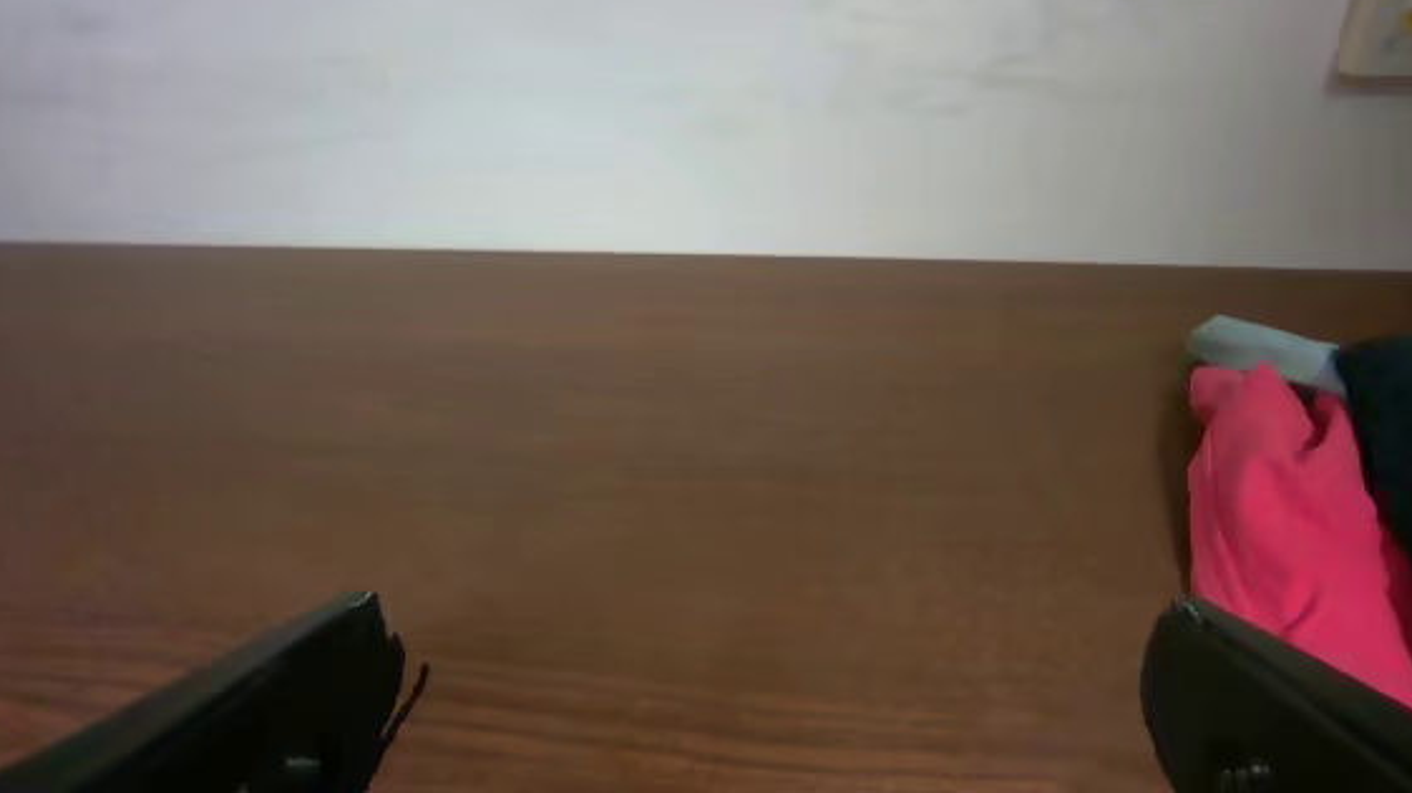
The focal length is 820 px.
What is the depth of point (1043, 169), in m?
0.588
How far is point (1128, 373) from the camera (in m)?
0.473
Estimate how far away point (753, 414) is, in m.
0.442
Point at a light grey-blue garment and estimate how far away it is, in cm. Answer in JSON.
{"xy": [1237, 343], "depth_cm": 43.2}
